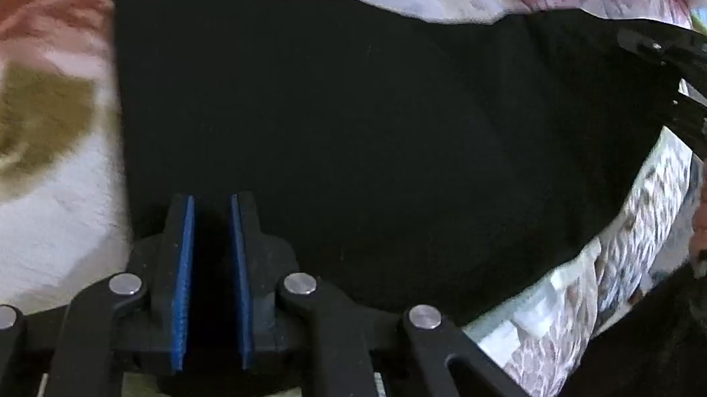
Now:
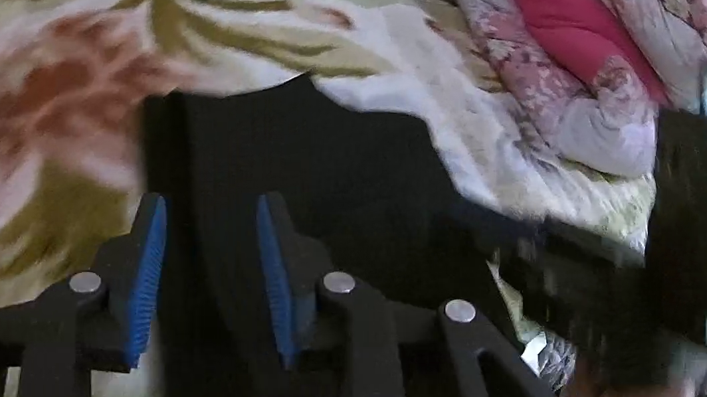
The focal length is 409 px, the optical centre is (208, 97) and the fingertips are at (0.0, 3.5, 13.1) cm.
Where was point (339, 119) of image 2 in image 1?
[333, 0]
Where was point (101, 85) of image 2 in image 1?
out of view
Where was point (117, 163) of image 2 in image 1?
[84, 55]
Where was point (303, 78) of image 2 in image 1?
out of view
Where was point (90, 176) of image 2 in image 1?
[53, 70]
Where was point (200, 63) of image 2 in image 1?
out of view
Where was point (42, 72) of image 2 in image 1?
out of view
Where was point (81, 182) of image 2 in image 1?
[43, 76]
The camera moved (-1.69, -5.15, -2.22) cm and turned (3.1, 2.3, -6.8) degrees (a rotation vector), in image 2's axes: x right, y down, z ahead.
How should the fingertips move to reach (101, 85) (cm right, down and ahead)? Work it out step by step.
In image 1: out of view, so can't triangulate
Depth by eye ≈ 24.6 cm
Right of the camera ≈ -6.6 cm
Down from the camera ≈ -0.7 cm
From the fingertips = (right, down, depth) − fingertips = (-6.6, -0.7, 24.6) − (0.0, 3.5, 13.1) = (-6.6, -4.2, 11.5) cm
Between the fingers? no
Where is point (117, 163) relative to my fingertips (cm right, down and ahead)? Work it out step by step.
In image 1: (84, 55)
Lens distortion: small
Without the rotation = (84, 55) rotated by (-3.1, -2.3, 6.8) degrees = (71, 61)
Shift in y = 61 − 163 = -102 px
Pixels from centre = 61 − 97 = -36 px
Depth = (focal length × move down − pixels from centre × move ahead) ÷ shift = (409 × (-5.15) − (-36) × (-2.22)) ÷ (-102) = (-2106.35 − 79.92) ÷ (-102) = -2186.27 ÷ (-102) = 21.4 cm
Right of the camera ≈ -4.9 cm
Down from the camera ≈ 3.6 cm
From the fingertips = (right, down, depth) − fingertips = (-4.9, 3.6, 21.4) − (0.0, 3.5, 13.1) = (-4.9, 0.1, 8.3) cm
Between the fingers? no
